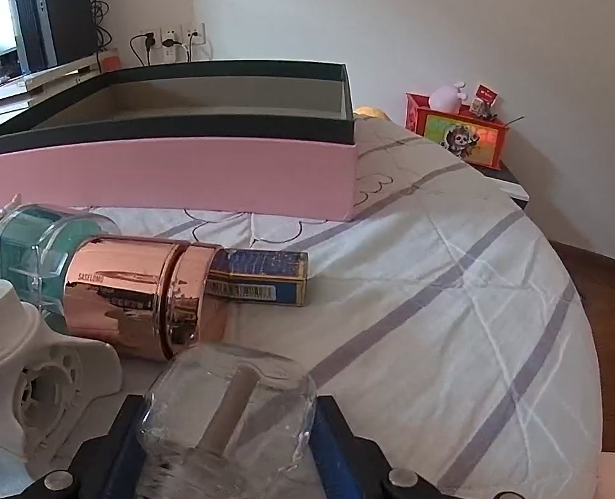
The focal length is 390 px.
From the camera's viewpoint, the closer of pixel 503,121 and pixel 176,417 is pixel 176,417.
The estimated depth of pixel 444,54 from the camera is 1245 millimeters.
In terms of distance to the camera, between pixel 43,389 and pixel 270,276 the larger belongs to pixel 270,276.
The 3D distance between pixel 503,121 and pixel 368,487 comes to 1594 millimeters.
